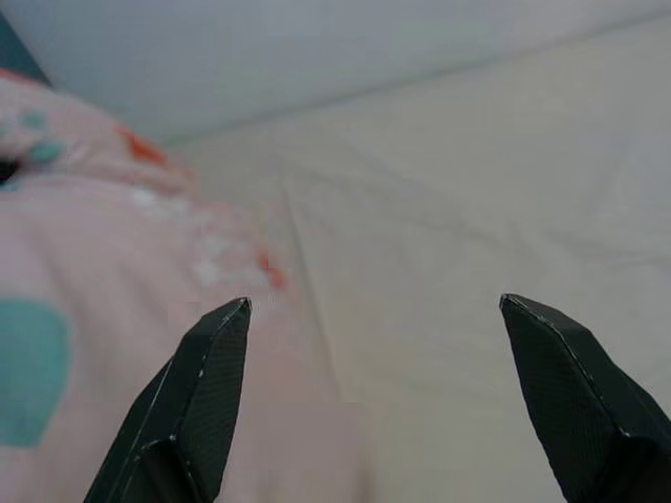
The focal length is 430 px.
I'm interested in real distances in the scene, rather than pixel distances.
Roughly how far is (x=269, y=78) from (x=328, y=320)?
1.882ft

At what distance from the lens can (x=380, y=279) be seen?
1.847 ft

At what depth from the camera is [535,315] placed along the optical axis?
9.7 centimetres

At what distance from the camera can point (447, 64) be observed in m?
0.905

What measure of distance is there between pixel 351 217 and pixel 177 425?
23.99 inches

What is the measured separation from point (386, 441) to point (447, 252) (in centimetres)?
26.4

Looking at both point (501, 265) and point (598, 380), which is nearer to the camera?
point (598, 380)

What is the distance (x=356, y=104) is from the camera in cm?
92.7

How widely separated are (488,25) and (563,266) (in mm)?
593

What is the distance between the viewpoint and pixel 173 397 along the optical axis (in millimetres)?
73

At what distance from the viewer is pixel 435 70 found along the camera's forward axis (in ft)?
2.984

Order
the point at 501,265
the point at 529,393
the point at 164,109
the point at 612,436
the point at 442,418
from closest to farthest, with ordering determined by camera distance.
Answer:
the point at 612,436
the point at 529,393
the point at 442,418
the point at 501,265
the point at 164,109

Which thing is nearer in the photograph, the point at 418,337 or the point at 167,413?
the point at 167,413

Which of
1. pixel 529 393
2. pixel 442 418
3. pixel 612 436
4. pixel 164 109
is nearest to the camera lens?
pixel 612 436

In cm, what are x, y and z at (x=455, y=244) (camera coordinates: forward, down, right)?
(57.8, 0.0, 16.5)

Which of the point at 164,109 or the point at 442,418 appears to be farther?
the point at 164,109

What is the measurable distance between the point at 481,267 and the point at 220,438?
501 mm

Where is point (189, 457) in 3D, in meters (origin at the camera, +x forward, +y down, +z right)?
(0.072, 0.036, -0.025)

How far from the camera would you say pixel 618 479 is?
0.069m

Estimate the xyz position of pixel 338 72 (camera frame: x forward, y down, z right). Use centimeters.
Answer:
(88.8, -36.2, 0.8)

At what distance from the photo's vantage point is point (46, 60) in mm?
806

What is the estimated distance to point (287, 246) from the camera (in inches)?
25.60

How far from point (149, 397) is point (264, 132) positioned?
89.9 centimetres
